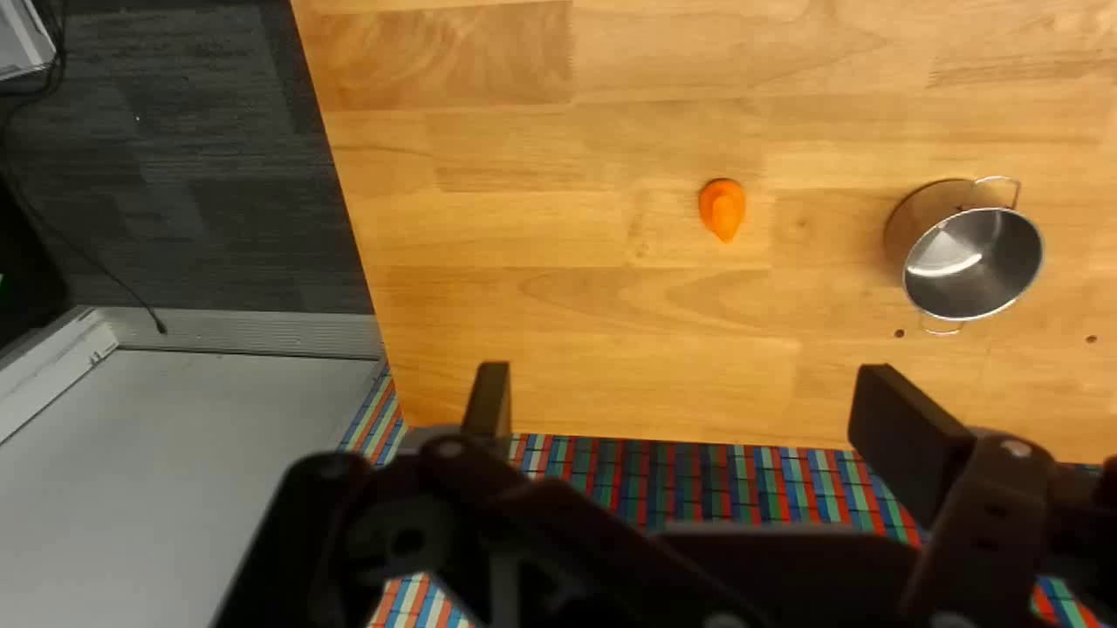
The bowl sits 21.2 in from the camera.
The duck has a width of 1.5 in.
The direct distance between the duck near (722, 210) and the bowl near (972, 264) works out to 8.6 in.
The camera is separated from the duck by 20.6 in.
